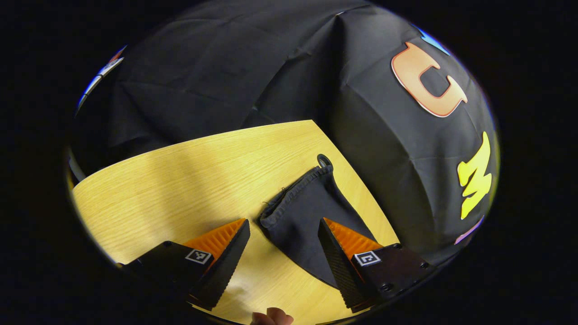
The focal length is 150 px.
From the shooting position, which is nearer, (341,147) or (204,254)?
(204,254)

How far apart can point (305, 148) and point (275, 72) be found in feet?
1.174

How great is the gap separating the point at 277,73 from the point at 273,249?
574 mm

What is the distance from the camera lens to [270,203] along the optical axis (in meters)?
0.190

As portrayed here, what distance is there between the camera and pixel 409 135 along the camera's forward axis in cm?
31.1

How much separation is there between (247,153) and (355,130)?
1.177ft

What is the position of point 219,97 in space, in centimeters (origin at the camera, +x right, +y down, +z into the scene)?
(-25.2, -28.7, 43.2)

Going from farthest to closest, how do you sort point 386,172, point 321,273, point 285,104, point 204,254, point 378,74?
point 285,104
point 386,172
point 378,74
point 321,273
point 204,254

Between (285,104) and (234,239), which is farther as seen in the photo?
(285,104)

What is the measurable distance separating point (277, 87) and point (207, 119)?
318 millimetres

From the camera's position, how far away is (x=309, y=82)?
0.443 metres

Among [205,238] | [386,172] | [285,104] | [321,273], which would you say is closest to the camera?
[205,238]

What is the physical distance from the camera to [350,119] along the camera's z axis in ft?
1.349

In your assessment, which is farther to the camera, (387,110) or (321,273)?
(387,110)

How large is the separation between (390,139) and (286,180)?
0.359 metres

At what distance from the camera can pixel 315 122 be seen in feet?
1.677

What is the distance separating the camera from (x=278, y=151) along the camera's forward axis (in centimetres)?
26.0

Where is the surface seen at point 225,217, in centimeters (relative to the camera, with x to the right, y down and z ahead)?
(-7.2, 6.8, 14.6)

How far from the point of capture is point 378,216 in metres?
0.367

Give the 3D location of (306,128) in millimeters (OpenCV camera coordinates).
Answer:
(53, -119, 387)

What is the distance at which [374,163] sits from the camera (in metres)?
0.417

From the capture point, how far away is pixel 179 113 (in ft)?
1.332

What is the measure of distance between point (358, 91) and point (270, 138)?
333mm
